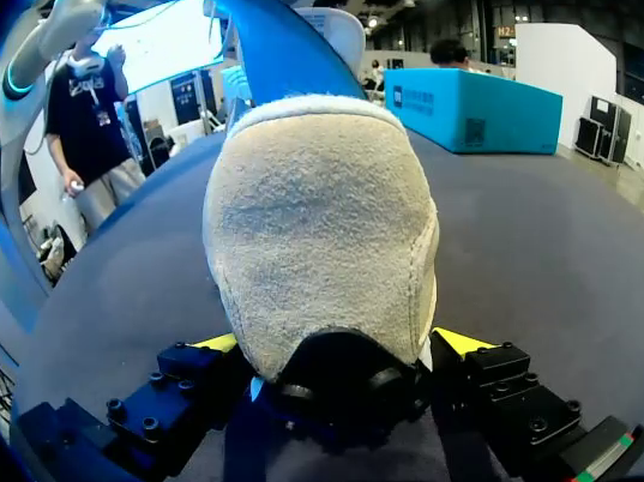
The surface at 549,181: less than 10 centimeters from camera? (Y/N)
N

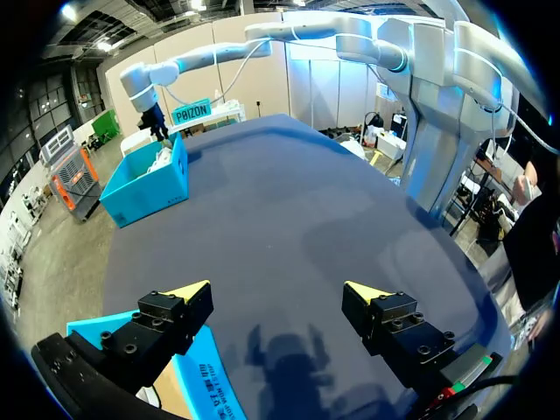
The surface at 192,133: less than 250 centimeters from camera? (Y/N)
Y

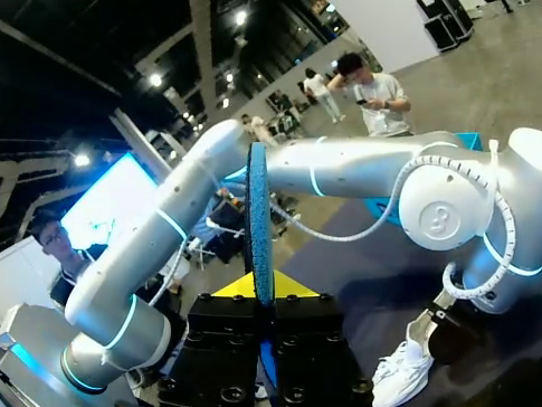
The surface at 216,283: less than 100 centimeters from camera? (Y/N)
N

